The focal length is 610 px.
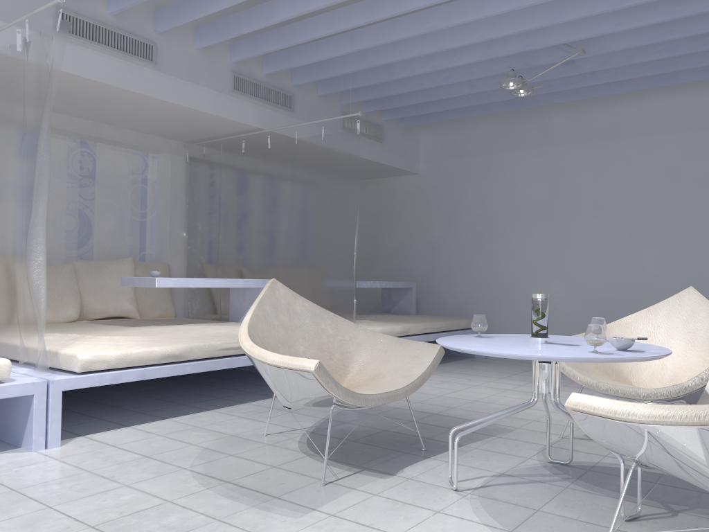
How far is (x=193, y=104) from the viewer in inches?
179

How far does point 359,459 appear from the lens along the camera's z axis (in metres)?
2.60

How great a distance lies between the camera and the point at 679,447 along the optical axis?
1.43 m

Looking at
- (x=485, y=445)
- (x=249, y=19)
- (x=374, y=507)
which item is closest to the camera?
(x=374, y=507)

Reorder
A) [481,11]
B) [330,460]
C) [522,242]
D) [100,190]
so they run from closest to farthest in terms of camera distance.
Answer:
[330,460] → [481,11] → [100,190] → [522,242]

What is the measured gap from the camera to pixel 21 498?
2073mm

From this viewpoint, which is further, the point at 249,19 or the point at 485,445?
the point at 249,19

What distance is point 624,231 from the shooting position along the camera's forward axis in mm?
5772

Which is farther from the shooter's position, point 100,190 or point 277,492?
point 100,190

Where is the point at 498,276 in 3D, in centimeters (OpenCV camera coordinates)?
(153, 11, 652)

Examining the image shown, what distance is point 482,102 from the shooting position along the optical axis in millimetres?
5815

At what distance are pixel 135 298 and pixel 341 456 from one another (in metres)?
3.01

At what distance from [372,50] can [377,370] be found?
299 centimetres

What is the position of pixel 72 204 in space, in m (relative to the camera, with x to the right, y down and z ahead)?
(-2.32, -0.50, 5.04)

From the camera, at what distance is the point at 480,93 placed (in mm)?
5829

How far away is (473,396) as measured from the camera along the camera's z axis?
4072 mm

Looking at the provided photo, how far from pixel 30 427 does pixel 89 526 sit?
0.99 metres

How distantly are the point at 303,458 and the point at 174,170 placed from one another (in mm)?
3739

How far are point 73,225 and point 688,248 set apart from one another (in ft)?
17.4

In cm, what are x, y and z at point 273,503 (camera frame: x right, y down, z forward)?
(-27, 80, 207)

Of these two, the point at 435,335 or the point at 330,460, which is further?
the point at 435,335

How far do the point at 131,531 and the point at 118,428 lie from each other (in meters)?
1.33

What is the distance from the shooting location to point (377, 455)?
2660 millimetres
